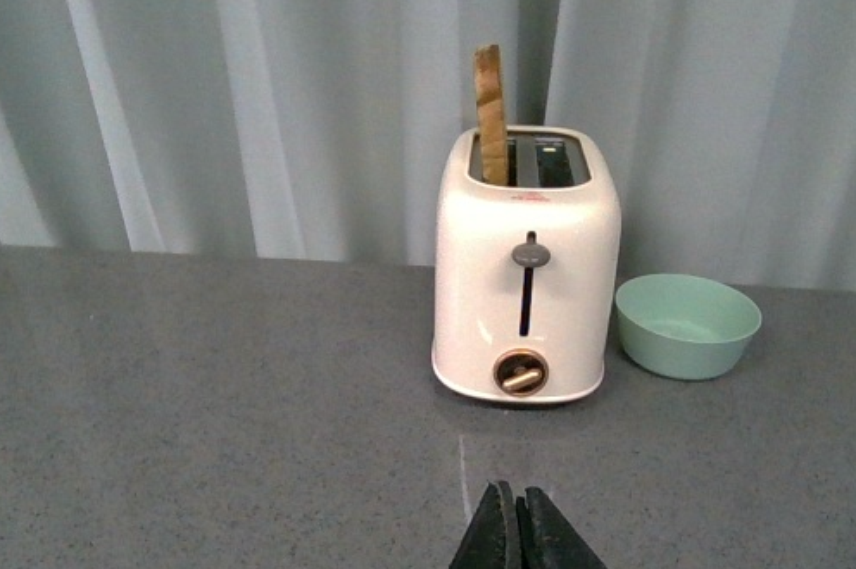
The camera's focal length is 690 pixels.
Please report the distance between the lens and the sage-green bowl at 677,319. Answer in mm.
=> ~643 mm.
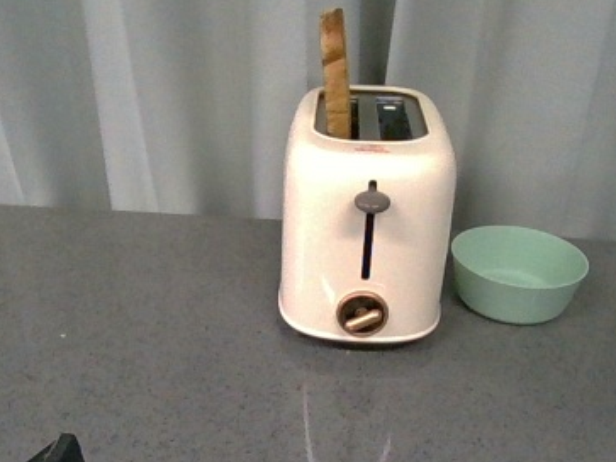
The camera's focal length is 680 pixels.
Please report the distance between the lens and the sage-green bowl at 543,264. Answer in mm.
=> ~654 mm.
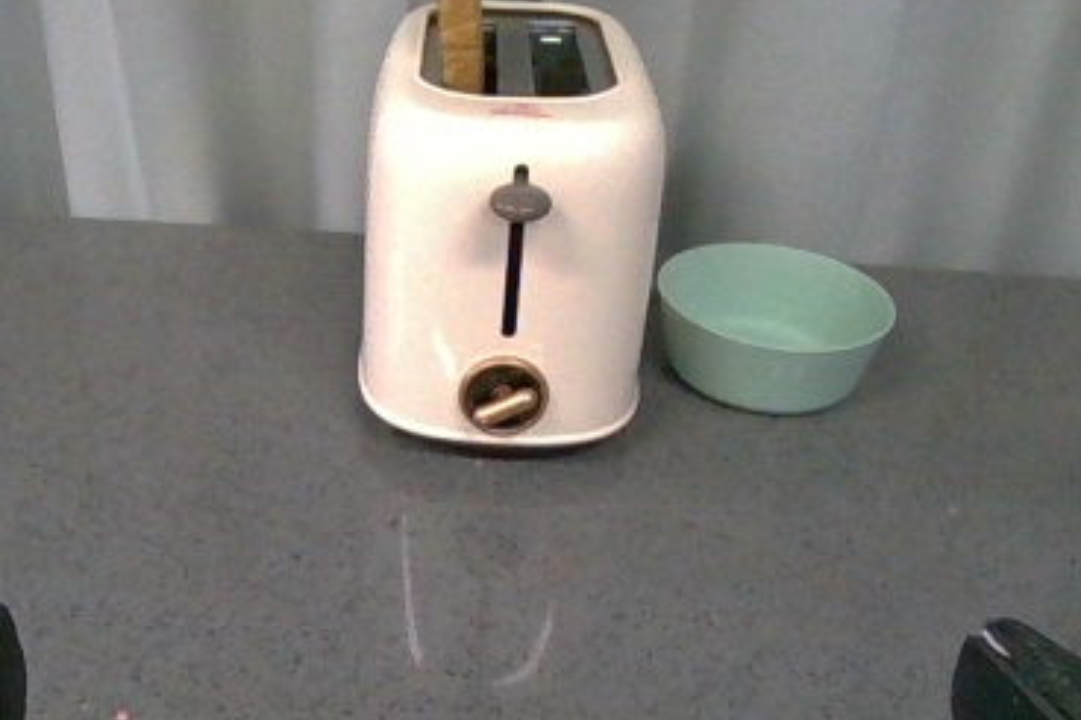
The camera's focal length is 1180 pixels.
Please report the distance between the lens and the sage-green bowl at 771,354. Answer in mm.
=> ~565 mm.
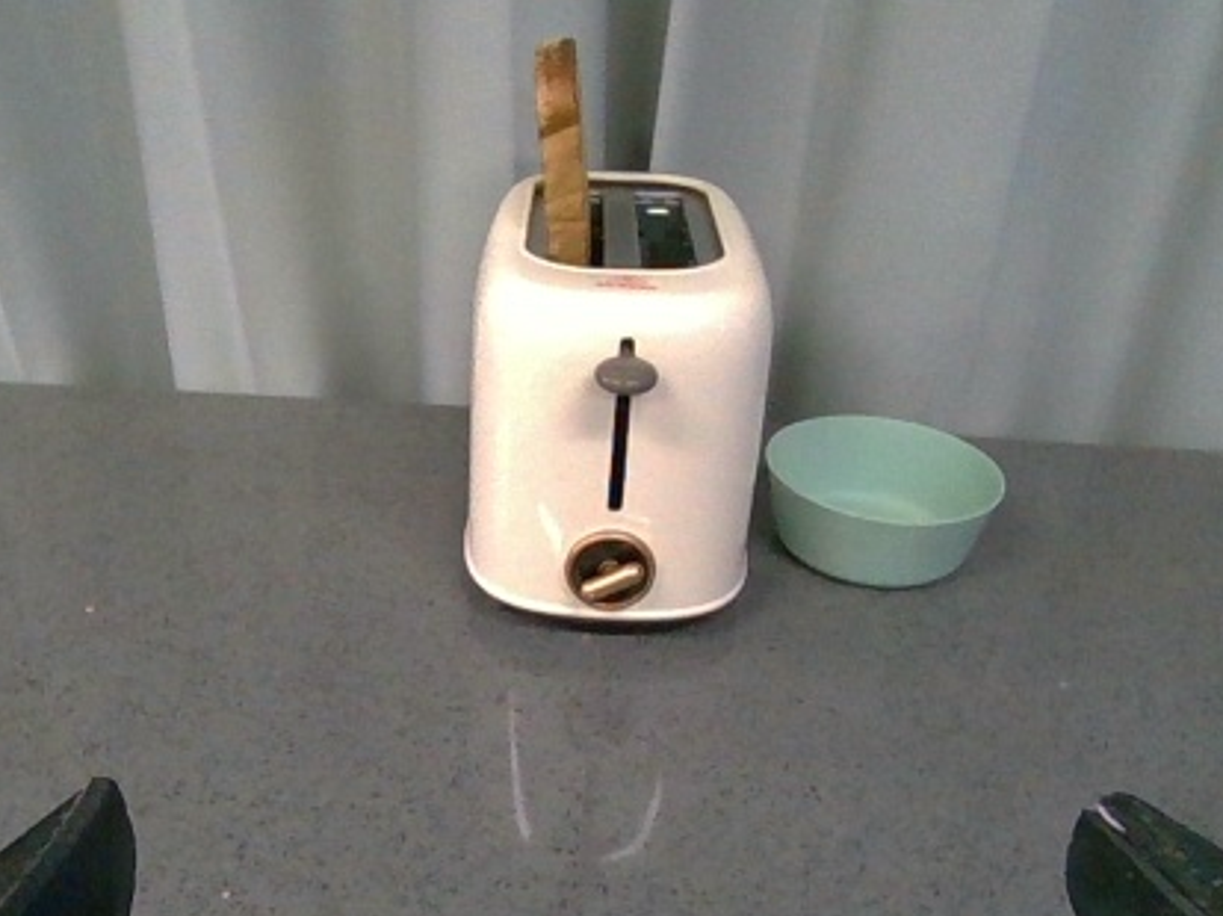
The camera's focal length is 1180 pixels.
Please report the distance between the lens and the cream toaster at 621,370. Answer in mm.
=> ~455 mm.
